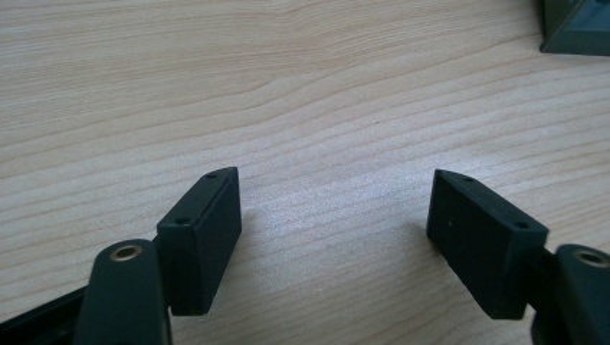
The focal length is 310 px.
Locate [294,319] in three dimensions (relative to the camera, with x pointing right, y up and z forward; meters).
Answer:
(-0.003, -0.046, 0.098)

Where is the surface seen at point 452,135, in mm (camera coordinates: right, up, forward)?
(62, 16, 131)

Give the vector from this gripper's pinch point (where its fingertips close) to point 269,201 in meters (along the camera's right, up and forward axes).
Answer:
(-0.023, -0.004, 0.004)

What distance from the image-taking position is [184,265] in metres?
0.066

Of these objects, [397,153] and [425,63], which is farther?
[425,63]

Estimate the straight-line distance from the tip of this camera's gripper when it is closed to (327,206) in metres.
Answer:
0.006

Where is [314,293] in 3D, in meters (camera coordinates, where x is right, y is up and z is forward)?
(0.003, -0.040, 0.102)

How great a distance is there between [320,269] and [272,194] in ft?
0.107

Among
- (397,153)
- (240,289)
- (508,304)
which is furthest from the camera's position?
(397,153)

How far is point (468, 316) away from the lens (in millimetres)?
99

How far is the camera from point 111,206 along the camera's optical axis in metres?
0.115

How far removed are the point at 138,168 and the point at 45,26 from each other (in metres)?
0.109

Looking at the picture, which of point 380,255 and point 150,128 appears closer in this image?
point 380,255

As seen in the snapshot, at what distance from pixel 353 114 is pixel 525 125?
0.245ft

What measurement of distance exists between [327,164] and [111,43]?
12.6 cm

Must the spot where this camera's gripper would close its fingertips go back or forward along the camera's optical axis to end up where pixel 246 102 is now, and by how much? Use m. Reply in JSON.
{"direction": "forward", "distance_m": 0.026}

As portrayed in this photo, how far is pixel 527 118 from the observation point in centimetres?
13.6

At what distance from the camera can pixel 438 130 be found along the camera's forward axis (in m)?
0.133

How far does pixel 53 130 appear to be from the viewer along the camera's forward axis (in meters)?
0.131

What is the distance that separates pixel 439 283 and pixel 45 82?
7.38 inches

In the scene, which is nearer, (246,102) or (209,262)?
(209,262)

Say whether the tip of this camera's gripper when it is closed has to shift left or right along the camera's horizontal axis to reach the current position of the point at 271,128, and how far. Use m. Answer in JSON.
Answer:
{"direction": "left", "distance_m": 0.024}

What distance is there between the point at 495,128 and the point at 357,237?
0.259 feet

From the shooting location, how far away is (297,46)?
0.512 ft

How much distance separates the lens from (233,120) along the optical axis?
0.135m

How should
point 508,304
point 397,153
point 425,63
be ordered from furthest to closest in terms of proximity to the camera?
point 425,63, point 397,153, point 508,304

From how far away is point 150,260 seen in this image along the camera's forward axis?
0.061 metres
